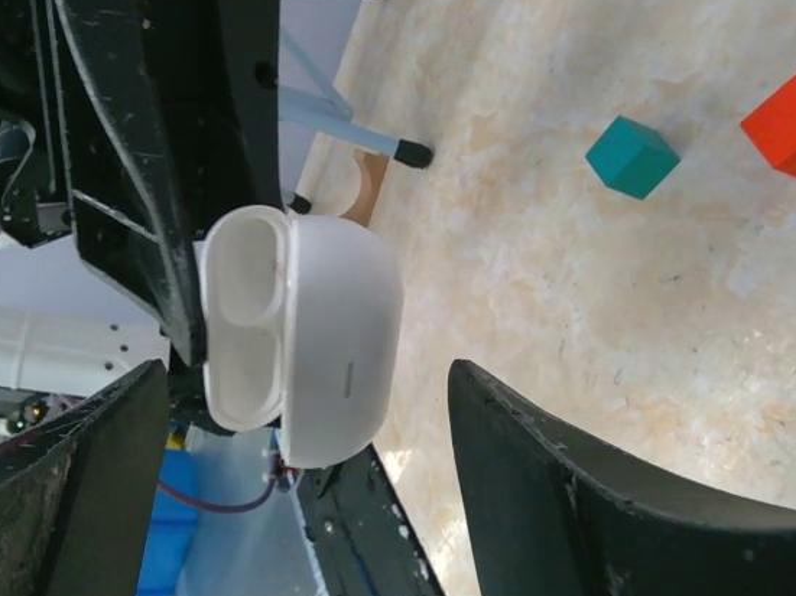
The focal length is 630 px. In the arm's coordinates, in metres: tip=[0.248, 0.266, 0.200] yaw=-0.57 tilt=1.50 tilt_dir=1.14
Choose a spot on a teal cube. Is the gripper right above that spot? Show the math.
Teal cube: at (633, 159)
Going straight down, the gripper lands at: (782, 464)
Gap right in the image ≈ 0.001 m
Gap up in the image ≈ 0.131 m
Image right, in the arm's axes = (cos(yaw), sin(yaw)) = (cos(-0.57), sin(-0.57)) = (0.842, -0.540)
Image up, in the arm's axes = (-sin(yaw), cos(yaw)) = (0.540, 0.842)
Move = gap right × image right + gap up × image up = 0.001 × (0.842, -0.540) + 0.131 × (0.540, 0.842) = (0.072, 0.110) m
New position = tip + move = (0.248, 0.266) + (0.072, 0.110) = (0.320, 0.376) m
Distance to move = √(0.072² + 0.110²) = 0.131 m
Lined up (within 0.02 m)? 0.131 ≥ 0.02, so no
